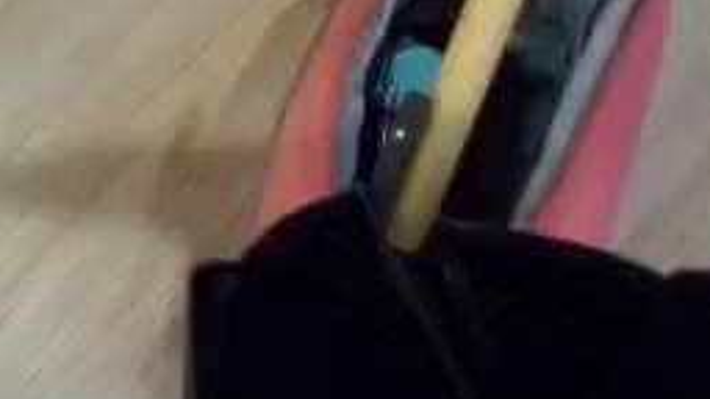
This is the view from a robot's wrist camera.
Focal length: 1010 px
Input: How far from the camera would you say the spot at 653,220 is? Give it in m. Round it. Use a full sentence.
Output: The distance from the camera to the spot at 653,220 is 0.39 metres.
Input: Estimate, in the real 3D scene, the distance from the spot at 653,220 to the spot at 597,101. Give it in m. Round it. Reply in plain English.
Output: Straight-line distance, the spot at 653,220 to the spot at 597,101: 0.10 metres.
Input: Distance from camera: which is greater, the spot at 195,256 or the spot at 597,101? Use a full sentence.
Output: Comparing the spot at 195,256 with the spot at 597,101, the object at greater depth is the spot at 195,256.
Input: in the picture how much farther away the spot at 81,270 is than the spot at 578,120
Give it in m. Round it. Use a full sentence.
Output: The additional distance from the camera to the spot at 81,270, beyond the spot at 578,120, is 0.06 metres.
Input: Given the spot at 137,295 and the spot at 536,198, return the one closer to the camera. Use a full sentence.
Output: Of the spot at 137,295 and the spot at 536,198, the camera is closer to the spot at 536,198.
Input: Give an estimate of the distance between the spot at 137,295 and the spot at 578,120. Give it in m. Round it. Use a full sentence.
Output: From the spot at 137,295 to the spot at 578,120 it is 0.16 metres.
